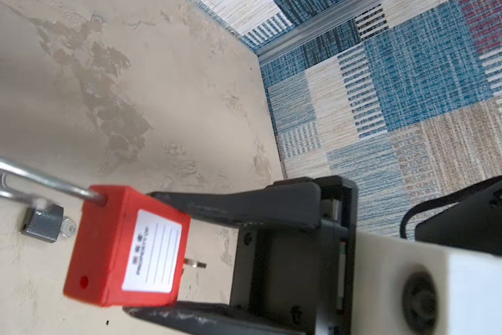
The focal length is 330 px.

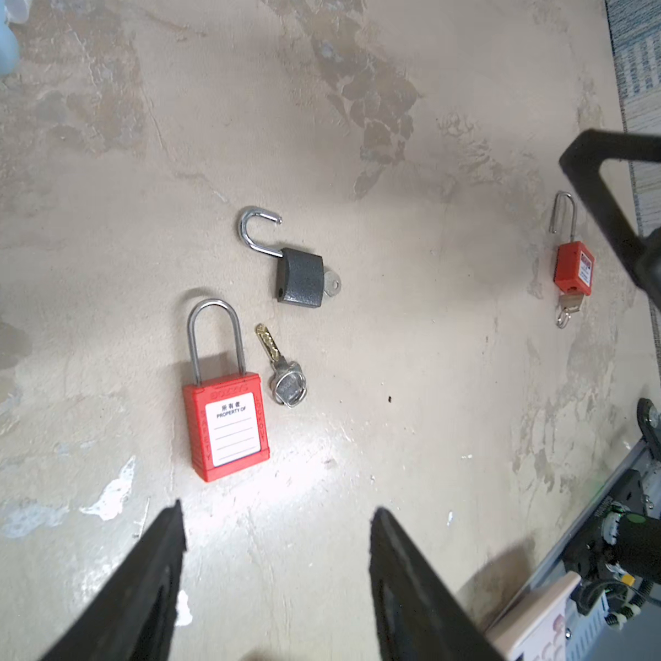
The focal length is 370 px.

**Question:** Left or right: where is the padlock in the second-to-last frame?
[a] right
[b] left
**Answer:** [b] left

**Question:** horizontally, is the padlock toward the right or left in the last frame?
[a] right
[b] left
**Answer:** [b] left

